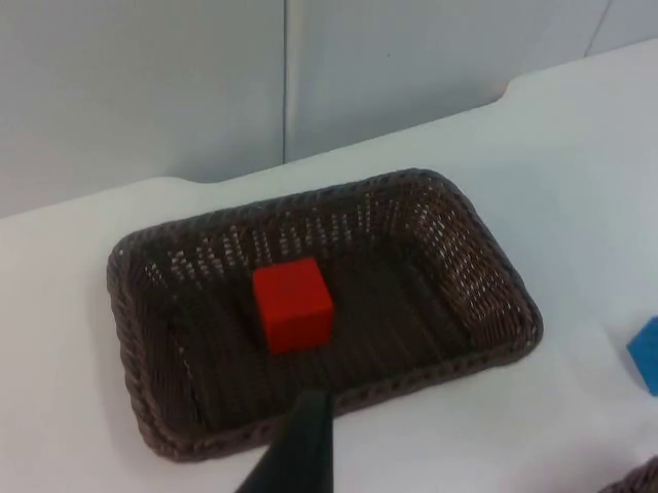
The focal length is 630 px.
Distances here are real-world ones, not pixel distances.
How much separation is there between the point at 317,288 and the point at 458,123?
321mm

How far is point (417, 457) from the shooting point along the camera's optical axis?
1.525 ft

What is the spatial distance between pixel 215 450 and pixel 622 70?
67.0cm

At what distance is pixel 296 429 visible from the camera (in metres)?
0.096

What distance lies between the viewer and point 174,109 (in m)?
0.557

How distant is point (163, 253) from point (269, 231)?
0.279 feet

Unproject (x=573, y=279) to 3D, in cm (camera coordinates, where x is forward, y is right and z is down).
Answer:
(57.5, 21.7, 2.0)

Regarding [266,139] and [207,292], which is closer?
[207,292]

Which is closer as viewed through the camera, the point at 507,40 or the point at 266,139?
the point at 266,139

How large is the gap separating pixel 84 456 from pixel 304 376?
0.164 meters

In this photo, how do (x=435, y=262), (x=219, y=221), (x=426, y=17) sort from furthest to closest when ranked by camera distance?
(x=426, y=17) > (x=435, y=262) > (x=219, y=221)

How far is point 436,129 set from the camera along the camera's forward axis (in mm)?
683

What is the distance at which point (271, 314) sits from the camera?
1.470 ft

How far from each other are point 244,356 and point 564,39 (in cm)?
53.3

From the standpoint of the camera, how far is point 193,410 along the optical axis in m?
0.448

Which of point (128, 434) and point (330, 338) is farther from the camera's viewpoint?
point (330, 338)

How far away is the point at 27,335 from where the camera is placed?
501 millimetres

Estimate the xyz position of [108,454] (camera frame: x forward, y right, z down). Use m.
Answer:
(0.450, -0.159, 0.139)

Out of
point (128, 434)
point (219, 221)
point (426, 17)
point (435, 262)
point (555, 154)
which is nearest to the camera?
point (128, 434)

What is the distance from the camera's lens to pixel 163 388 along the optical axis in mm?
423

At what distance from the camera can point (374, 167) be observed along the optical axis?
0.642 meters

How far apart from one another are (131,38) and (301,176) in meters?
0.206

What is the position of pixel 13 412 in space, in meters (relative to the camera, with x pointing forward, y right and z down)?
(0.463, -0.232, 0.112)
